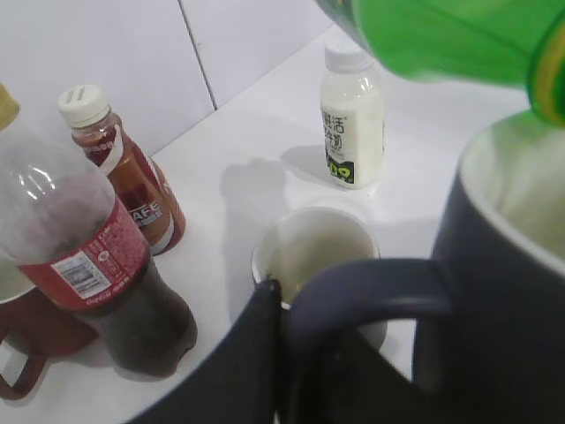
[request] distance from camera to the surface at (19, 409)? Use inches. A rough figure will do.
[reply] Around 13 in.
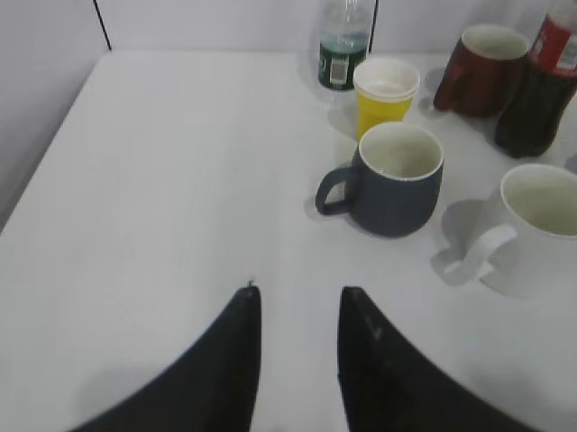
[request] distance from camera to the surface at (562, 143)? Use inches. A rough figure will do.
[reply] Around 21 in.
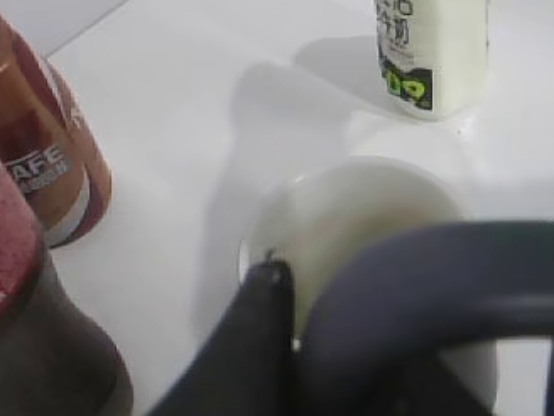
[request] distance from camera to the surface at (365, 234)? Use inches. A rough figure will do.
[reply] Around 13 in.
